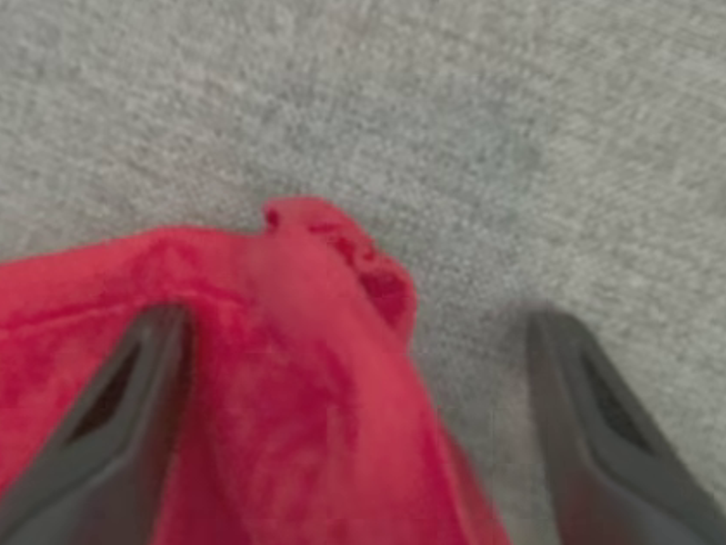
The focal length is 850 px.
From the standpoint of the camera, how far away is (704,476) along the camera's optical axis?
94 mm

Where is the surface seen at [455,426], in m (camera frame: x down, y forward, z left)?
(0.017, 0.096, -0.010)

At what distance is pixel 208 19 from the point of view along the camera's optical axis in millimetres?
91

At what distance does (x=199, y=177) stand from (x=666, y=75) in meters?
0.051

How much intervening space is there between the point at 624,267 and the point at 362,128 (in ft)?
0.104

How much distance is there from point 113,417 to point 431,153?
0.143ft

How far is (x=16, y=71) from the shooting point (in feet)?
0.305

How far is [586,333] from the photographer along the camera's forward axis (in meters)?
0.090

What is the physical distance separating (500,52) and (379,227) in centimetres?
2.2

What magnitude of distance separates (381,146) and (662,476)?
0.043 meters

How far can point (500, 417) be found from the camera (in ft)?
0.313

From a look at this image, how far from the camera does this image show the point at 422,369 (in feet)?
0.312

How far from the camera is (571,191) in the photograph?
9.1 cm

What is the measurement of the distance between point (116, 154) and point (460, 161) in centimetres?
3.8

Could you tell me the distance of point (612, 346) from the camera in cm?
9.3

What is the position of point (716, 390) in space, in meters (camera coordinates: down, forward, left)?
(0.013, 0.093, -0.038)

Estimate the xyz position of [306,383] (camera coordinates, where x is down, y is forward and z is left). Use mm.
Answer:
(12, 94, 6)

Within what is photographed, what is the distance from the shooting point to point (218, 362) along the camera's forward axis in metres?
0.096
